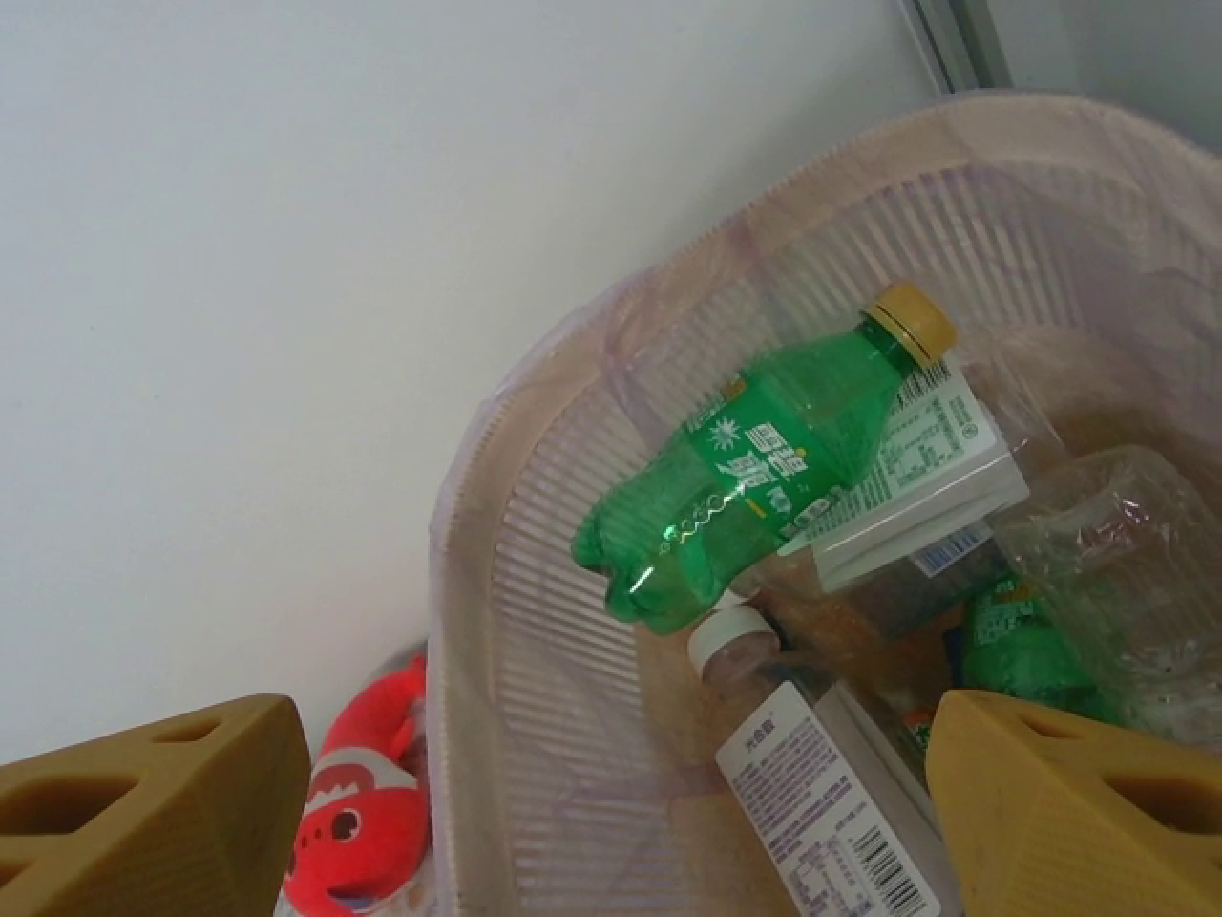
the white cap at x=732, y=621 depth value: 0.344 metres
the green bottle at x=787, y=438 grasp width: 0.055 metres
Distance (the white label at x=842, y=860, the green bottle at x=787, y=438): 0.153 metres
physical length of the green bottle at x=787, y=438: 0.160 metres
